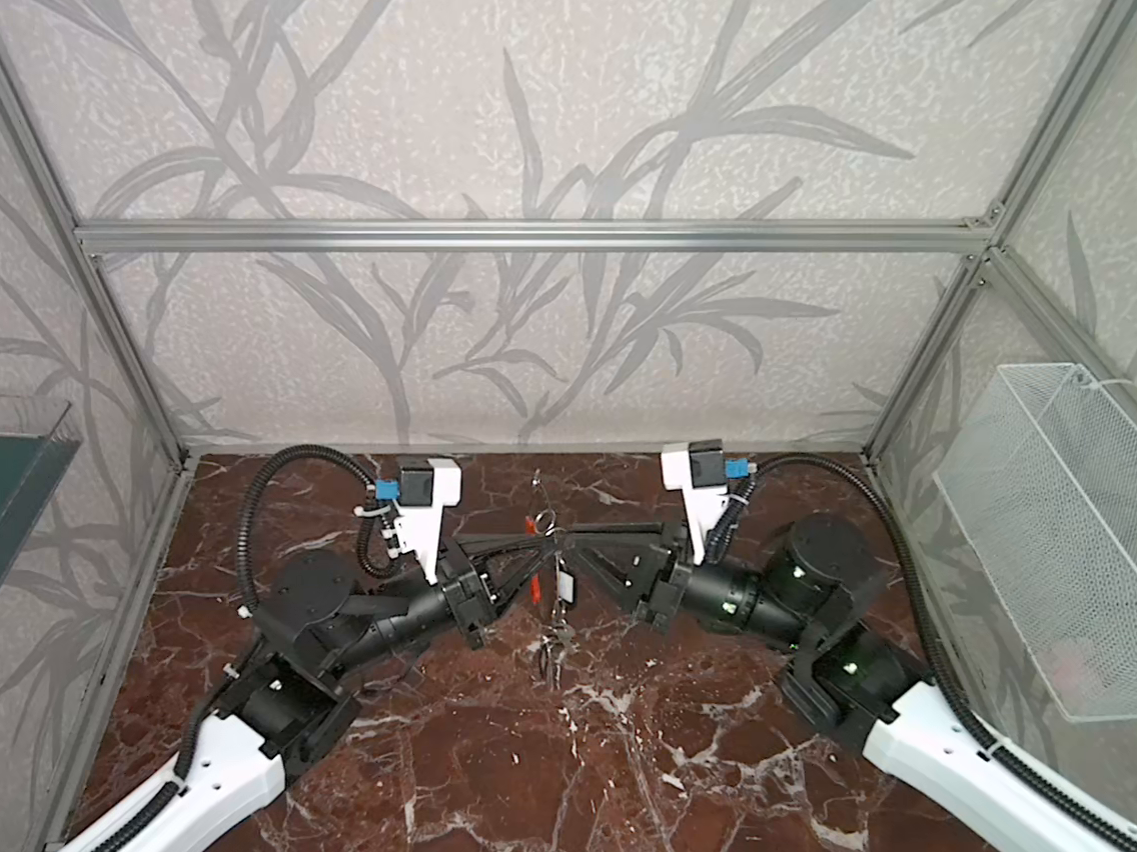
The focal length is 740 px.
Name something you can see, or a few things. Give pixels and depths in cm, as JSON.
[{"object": "metal keyring plate red handle", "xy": [546, 530], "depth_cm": 61.2}, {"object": "white wire mesh basket", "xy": [1130, 599], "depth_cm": 64.1}]
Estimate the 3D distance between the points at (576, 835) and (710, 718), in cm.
23.1
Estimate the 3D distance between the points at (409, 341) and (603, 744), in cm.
64.9
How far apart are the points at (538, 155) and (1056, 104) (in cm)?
59.8
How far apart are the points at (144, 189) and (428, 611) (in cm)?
73.0
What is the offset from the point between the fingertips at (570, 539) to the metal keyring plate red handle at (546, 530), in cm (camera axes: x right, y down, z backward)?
-2.0, -0.8, 1.2
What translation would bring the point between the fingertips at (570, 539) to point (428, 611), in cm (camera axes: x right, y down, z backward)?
-11.5, 5.4, 5.3
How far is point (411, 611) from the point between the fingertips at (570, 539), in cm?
15.0
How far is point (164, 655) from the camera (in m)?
0.998
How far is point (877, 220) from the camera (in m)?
0.978
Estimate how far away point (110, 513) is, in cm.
109.9
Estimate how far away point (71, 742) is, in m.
0.966
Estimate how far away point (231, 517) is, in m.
1.158
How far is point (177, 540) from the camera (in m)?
1.132
